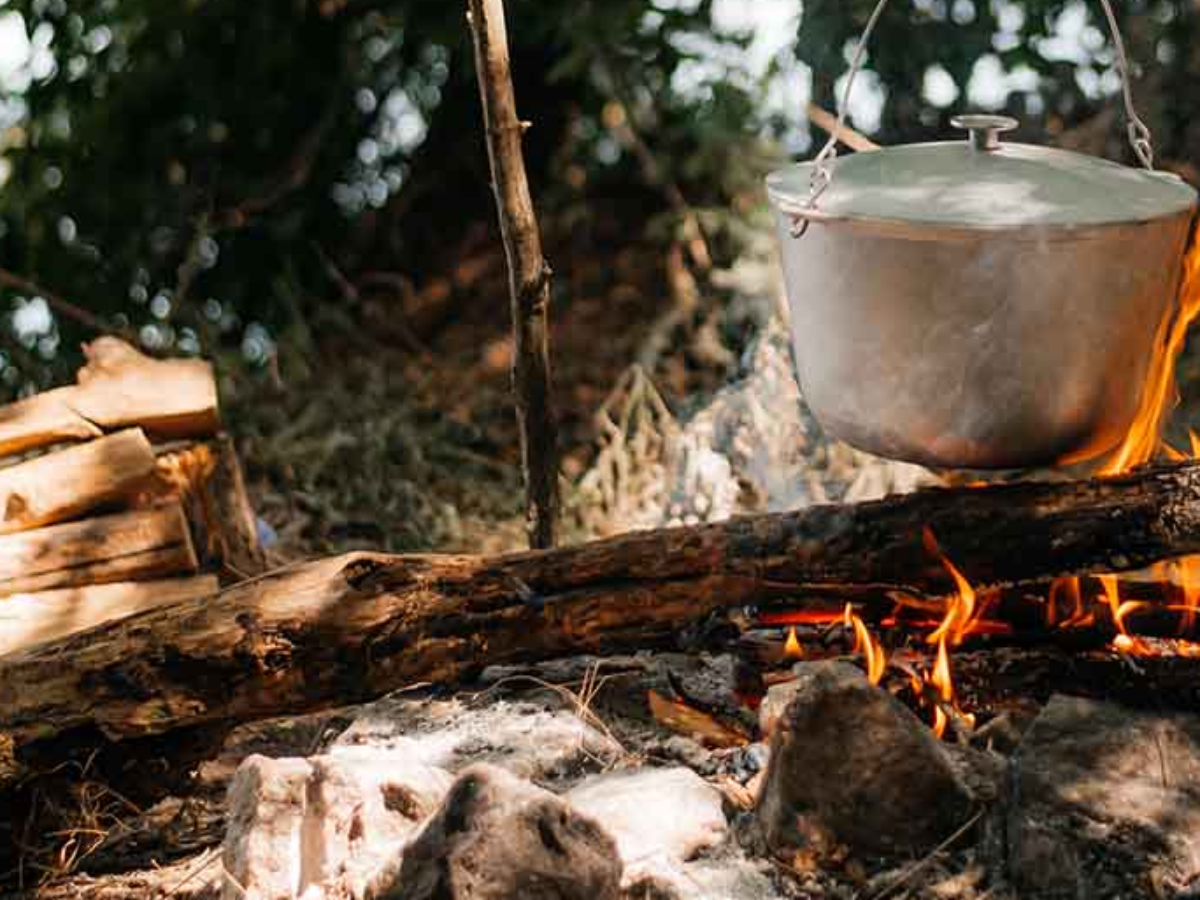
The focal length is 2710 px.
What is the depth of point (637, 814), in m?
3.83
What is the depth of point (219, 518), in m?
5.22
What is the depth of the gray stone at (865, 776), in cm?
377.9
